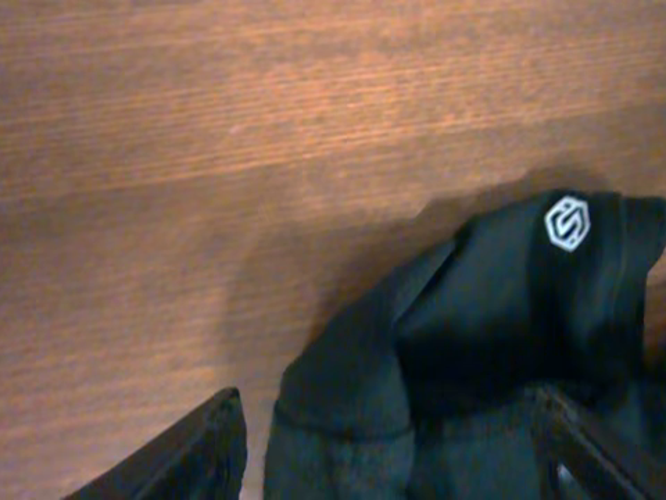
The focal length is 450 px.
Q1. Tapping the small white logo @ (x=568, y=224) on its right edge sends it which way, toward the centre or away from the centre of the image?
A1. Toward the centre

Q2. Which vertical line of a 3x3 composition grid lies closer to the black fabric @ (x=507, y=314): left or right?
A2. Right

